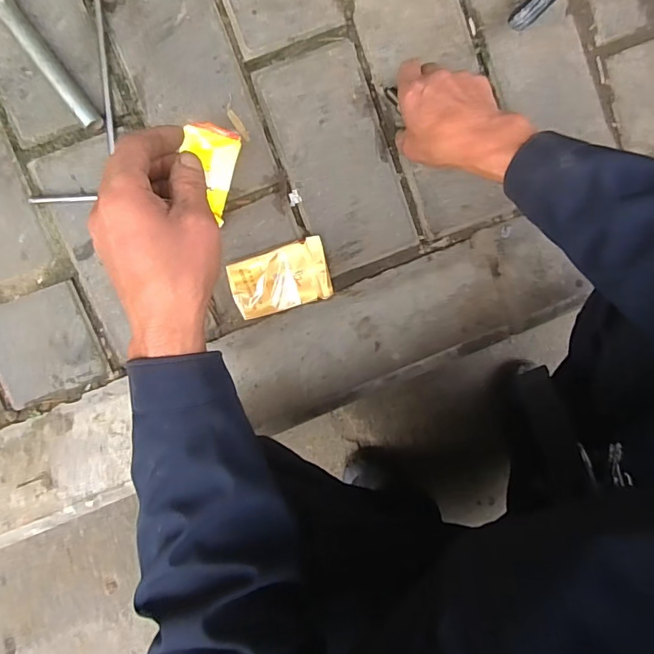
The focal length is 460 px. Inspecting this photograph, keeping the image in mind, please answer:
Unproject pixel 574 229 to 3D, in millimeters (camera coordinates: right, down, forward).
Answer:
(185, -73, 338)

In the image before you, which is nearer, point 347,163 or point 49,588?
point 347,163

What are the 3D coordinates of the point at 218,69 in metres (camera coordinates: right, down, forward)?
(-0.116, -0.278, 0.489)

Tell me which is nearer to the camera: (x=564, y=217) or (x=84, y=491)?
(x=564, y=217)

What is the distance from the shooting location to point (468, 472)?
30.43 inches

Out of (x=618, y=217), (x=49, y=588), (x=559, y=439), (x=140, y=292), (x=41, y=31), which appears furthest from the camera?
(x=49, y=588)

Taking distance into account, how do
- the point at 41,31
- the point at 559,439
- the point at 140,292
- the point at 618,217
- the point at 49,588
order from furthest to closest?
the point at 49,588 > the point at 41,31 > the point at 559,439 > the point at 618,217 > the point at 140,292

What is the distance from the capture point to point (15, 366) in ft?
1.76

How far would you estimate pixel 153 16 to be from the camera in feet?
1.57

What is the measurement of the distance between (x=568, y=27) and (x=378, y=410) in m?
0.56

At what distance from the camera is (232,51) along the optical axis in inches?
19.19

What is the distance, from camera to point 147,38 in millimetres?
480

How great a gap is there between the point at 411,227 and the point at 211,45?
11.46 inches

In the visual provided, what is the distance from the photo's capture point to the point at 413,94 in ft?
1.35

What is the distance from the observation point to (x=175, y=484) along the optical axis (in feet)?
0.97

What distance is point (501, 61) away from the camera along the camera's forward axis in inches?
19.71

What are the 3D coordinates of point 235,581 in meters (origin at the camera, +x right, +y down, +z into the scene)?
(-0.058, 0.163, 0.308)

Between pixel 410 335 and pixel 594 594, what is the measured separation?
1.157 feet

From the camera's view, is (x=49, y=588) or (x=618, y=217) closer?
(x=618, y=217)

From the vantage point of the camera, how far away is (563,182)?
0.33 meters

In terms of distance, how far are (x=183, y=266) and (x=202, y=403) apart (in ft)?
0.28

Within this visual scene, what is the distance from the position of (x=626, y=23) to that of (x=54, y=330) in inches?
28.79

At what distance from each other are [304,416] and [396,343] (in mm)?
142
